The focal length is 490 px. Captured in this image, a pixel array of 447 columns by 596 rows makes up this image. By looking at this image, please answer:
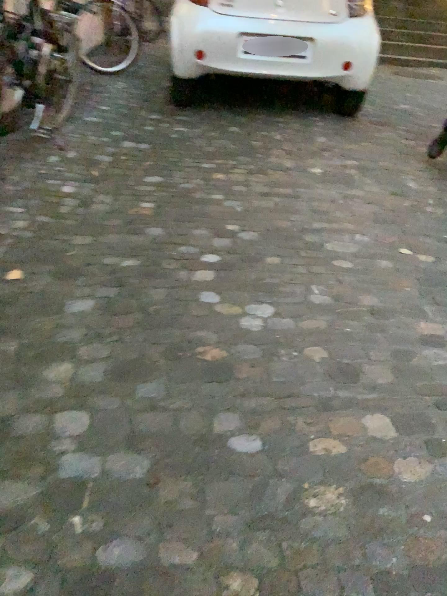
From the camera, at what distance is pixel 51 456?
4.31 feet

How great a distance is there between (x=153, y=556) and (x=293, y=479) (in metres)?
0.40

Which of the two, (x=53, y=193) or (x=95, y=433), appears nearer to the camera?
(x=95, y=433)

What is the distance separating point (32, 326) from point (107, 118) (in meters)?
2.67

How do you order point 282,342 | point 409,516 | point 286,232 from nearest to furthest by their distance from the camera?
point 409,516
point 282,342
point 286,232

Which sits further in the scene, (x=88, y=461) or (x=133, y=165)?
(x=133, y=165)

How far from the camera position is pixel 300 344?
69.0 inches

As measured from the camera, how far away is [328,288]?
2.06m

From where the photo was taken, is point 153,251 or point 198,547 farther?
point 153,251

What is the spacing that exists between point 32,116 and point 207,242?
6.24ft

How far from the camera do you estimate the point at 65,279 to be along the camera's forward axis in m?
2.03

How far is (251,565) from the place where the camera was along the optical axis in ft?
3.63

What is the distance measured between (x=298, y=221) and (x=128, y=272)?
98cm

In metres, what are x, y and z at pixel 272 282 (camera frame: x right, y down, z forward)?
(0.21, -0.04, 2.08)

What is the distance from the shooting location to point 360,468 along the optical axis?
1.34m

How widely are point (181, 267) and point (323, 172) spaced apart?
153cm

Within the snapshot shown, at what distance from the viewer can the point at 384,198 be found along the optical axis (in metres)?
2.93

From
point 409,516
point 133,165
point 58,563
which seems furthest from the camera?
point 133,165

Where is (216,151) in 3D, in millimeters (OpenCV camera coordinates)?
(-43, -979, 3447)

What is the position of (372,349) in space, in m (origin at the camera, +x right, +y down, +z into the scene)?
(0.53, 0.20, 1.75)

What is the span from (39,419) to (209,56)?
10.8 ft

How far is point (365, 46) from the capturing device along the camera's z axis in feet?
12.6

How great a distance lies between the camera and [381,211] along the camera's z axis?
2.76 meters
